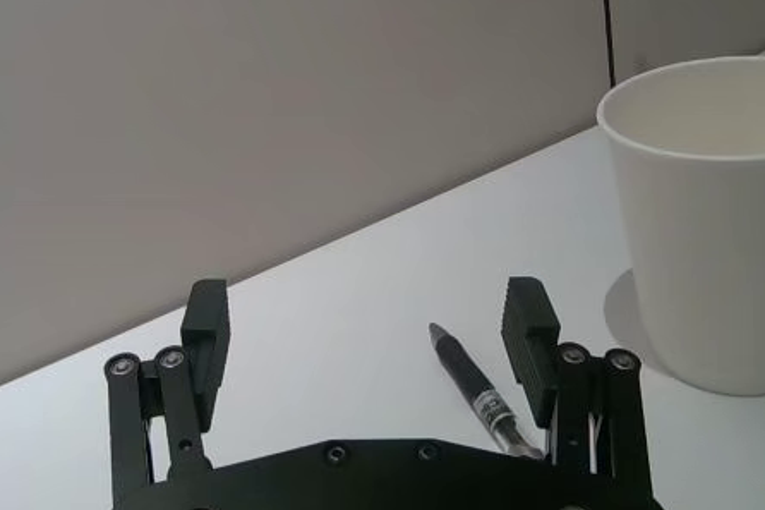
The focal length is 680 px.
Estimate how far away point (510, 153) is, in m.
0.479
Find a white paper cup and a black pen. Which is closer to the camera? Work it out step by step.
White paper cup: pixel (736, 220), depth ≈ 22.1 cm
Black pen: pixel (479, 395), depth ≈ 28.1 cm
Depths: 22.1 < 28.1
Closer: white paper cup
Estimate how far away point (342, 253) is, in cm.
42.3
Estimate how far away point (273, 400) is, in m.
0.322
